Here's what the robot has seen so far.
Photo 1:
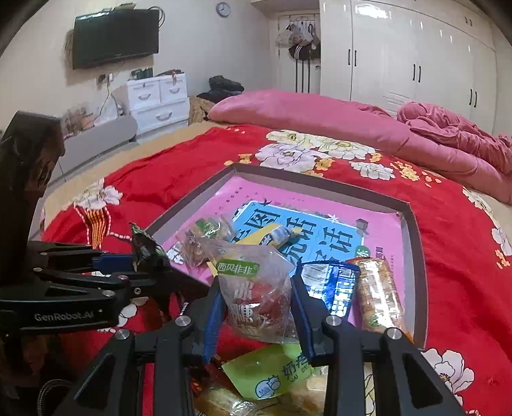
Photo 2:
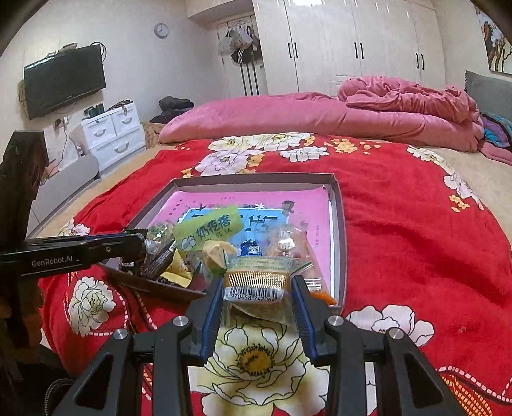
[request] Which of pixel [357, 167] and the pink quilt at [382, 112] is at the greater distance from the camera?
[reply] the pink quilt at [382, 112]
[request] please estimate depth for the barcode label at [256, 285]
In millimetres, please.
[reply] 110 mm
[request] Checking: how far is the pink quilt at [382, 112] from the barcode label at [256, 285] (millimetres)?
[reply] 720 mm
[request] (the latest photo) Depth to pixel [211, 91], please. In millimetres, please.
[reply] 2941 mm
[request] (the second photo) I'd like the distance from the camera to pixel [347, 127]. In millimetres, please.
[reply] 586 mm
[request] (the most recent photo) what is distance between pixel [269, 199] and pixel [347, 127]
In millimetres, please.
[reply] 448 mm
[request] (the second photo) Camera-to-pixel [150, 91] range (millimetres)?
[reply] 1880 mm
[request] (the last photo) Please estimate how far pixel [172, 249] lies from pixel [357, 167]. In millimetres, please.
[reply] 336 mm
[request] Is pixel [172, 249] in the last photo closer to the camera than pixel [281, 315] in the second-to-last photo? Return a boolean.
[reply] false
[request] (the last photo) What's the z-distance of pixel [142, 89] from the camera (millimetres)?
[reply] 1769 mm
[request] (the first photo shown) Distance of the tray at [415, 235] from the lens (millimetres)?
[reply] 203 mm
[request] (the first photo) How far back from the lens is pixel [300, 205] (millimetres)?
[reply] 300 mm
